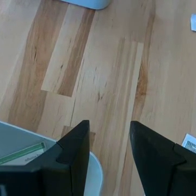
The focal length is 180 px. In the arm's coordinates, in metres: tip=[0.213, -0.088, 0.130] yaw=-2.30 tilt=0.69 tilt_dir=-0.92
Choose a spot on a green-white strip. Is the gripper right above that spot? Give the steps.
Green-white strip: at (17, 155)
Spot straight below the gripper: (89, 146)
Offset right in the picture ≈ -0.090 m
Offset up in the picture ≈ -0.012 m
Picture right, in the arm's axes = (cos(yaw), sin(yaw)) = (cos(-2.30), sin(-2.30)) = (-0.666, -0.746)
Picture up, in the arm's axes = (-sin(yaw), cos(yaw)) = (0.746, -0.666)
Move = offset right × picture right + offset up × picture up = -0.090 × (-0.666, -0.746) + (-0.012) × (0.746, -0.666) = (0.051, 0.075) m
Target = tip + move = (0.213, -0.088) + (0.051, 0.075) = (0.264, -0.013) m
Length of the move = √(0.051² + 0.075²) = 0.091 m
Lined up (within 0.02 m)? 0.091 ≥ 0.02, so no
